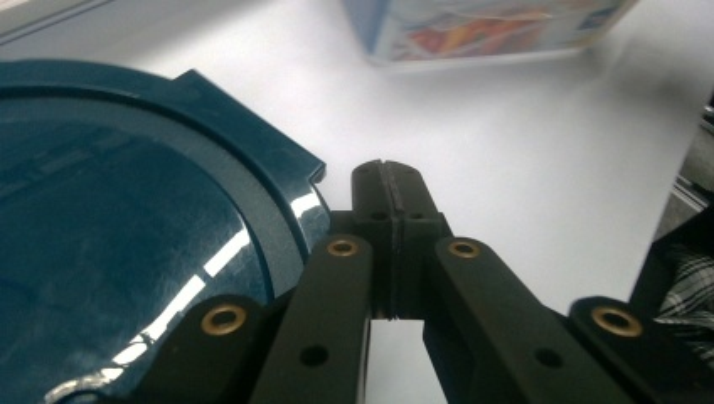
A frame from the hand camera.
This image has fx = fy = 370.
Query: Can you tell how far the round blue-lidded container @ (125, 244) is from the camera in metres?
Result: 0.121 meters
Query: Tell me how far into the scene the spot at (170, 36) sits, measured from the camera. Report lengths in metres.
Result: 0.197 meters
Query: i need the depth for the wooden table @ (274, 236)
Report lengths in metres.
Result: Not visible
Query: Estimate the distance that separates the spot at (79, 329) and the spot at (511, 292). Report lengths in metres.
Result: 0.113 meters
